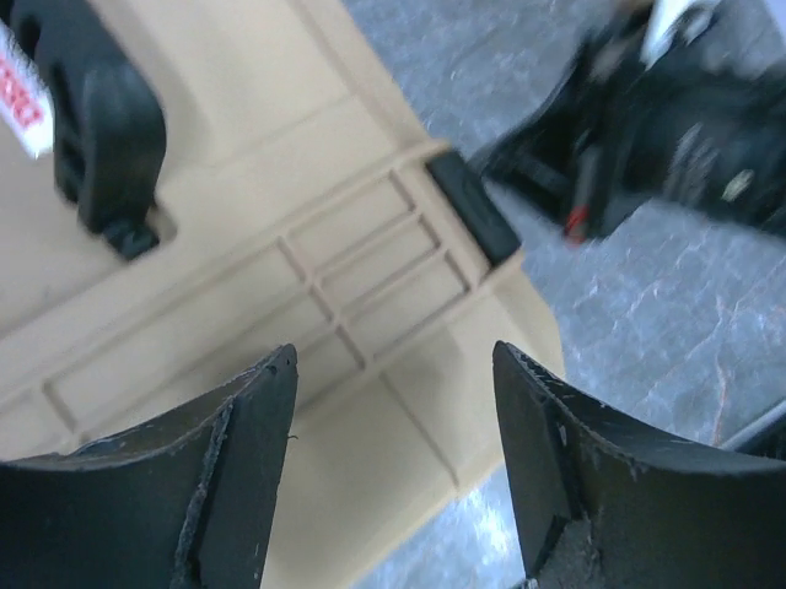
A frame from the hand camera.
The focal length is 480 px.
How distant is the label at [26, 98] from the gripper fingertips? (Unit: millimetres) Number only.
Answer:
157
